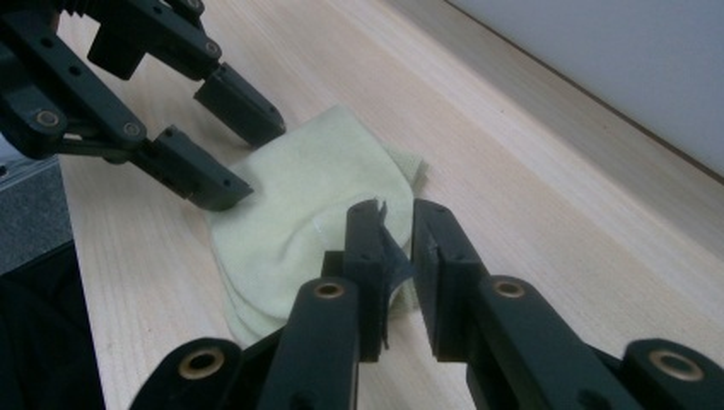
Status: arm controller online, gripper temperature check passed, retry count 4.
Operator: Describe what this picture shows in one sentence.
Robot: Two black robotic grippers reach toward a folded, pale yellow-green cloth lying on a light wood-grain table.
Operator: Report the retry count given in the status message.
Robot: 4 retries
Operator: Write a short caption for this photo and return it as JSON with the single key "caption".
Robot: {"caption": "Two black robotic grippers around a folded pale green cloth on a light wood table"}
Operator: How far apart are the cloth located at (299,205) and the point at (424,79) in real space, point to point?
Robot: 10.4 centimetres.
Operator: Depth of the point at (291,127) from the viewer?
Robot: 19.6 centimetres.
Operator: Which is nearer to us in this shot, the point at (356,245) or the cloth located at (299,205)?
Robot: The point at (356,245).
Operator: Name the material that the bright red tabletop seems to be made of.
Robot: The tabletop isn't bright red; it's a pale, light wood-grain surface.
